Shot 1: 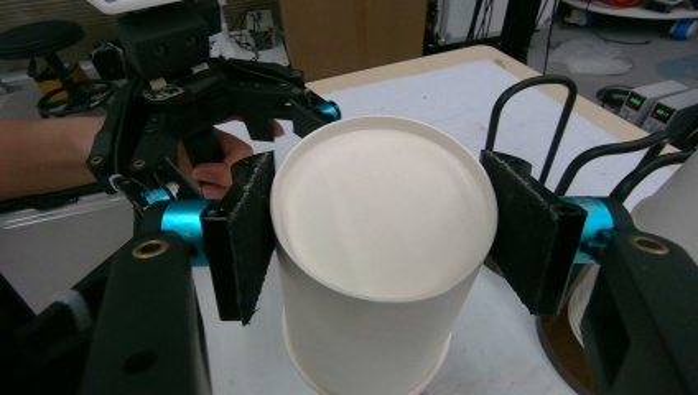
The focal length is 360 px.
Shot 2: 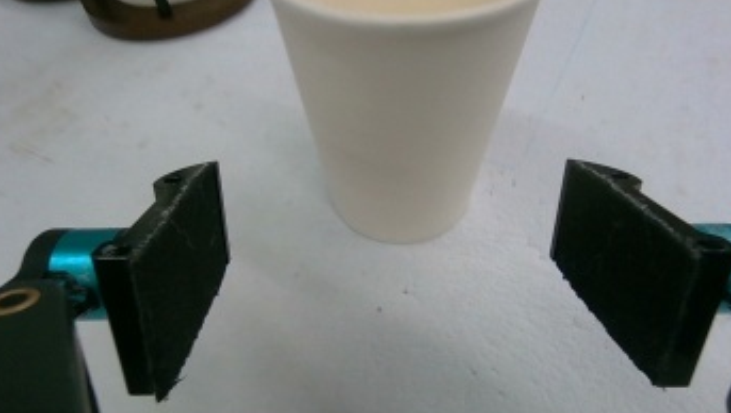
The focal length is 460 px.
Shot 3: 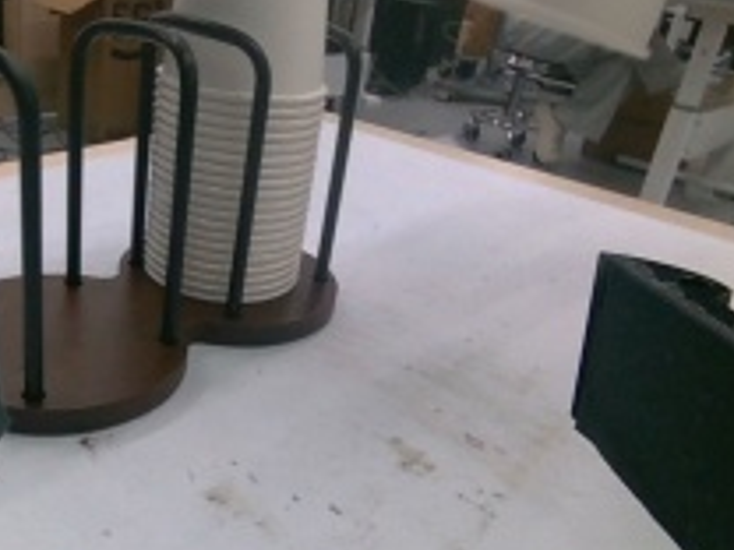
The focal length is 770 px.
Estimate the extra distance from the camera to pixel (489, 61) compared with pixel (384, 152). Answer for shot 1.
~48.0 centimetres
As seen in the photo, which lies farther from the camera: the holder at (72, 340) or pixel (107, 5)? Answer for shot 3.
Pixel (107, 5)
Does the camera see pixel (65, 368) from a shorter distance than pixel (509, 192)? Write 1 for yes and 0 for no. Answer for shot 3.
1
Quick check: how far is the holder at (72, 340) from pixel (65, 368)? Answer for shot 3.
~2.0 centimetres
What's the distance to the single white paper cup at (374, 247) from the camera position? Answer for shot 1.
~8.4 centimetres
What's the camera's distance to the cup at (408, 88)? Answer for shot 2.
~10.9 centimetres
